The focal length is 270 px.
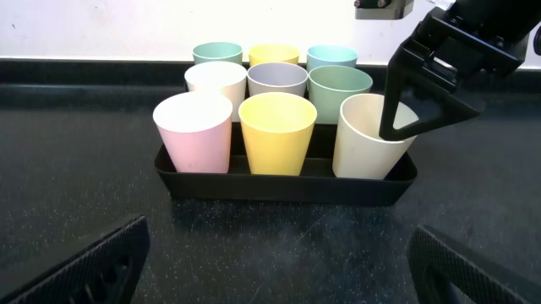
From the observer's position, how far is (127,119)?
412mm

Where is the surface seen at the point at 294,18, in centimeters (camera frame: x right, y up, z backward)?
(4.7, 21.1, -42.6)

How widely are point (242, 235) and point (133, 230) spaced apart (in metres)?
0.176

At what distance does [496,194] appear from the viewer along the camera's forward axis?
298mm

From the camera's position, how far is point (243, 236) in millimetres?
253

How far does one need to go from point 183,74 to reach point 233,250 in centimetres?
34.0

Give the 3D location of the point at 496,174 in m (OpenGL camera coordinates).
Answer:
(0.278, -0.026, -0.324)

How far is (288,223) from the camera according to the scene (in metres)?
0.265

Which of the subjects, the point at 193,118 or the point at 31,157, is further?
the point at 31,157

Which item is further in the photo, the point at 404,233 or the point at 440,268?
the point at 404,233

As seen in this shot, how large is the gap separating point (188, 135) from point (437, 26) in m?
0.202

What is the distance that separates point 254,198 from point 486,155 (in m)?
0.308

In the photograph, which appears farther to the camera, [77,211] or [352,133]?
[77,211]

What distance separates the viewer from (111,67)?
469 millimetres

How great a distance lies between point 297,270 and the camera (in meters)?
0.227

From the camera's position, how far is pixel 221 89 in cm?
30.7

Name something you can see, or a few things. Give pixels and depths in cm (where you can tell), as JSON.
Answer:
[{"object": "yellow cup", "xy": [277, 131]}, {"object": "black tray", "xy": [287, 187], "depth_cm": 26.8}, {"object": "cream-white cup", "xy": [365, 139], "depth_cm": 24.0}]

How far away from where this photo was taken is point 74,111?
429 mm
